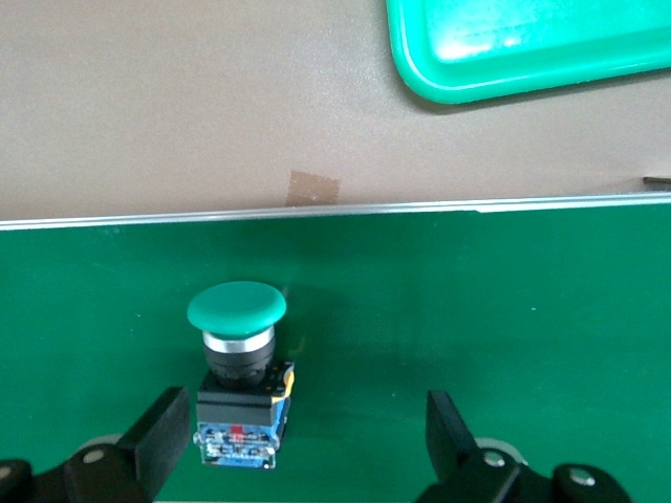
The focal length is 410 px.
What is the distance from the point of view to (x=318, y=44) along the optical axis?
218 millimetres

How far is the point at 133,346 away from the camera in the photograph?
193 millimetres

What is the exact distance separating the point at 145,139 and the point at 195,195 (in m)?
0.043

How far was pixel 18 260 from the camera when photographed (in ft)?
0.610

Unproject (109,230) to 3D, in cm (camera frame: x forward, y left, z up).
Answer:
(17.9, 10.2, 1.0)

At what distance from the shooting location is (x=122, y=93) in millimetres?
231

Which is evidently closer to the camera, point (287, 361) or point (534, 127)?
point (287, 361)

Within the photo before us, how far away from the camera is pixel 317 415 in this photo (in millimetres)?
196

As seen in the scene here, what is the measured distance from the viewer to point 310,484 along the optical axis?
0.205 meters

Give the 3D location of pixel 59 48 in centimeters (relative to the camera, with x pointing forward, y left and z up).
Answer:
(22.7, 15.8, 11.6)

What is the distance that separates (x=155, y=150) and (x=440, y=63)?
6.63 inches

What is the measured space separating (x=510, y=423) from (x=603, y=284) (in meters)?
0.077

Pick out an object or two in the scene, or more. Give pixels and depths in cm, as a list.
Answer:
- green button (237, 383): 16.5 cm

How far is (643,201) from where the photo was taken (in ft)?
0.535

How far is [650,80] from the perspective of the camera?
212mm

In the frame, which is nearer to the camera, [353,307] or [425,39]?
[353,307]

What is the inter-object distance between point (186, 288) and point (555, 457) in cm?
19.2

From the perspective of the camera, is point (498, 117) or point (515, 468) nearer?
point (515, 468)
